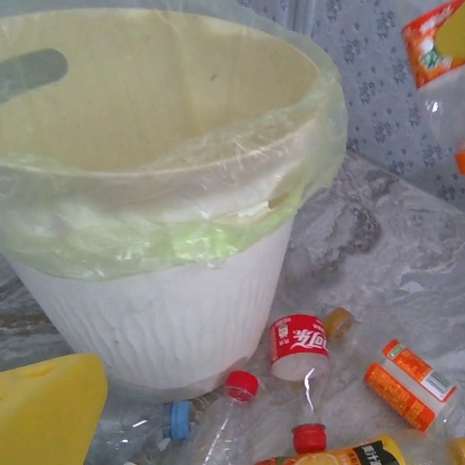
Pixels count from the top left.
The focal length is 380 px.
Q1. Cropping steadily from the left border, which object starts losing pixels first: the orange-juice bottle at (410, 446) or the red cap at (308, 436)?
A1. the red cap

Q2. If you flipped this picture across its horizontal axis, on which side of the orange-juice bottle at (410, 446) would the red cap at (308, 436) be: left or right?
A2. left

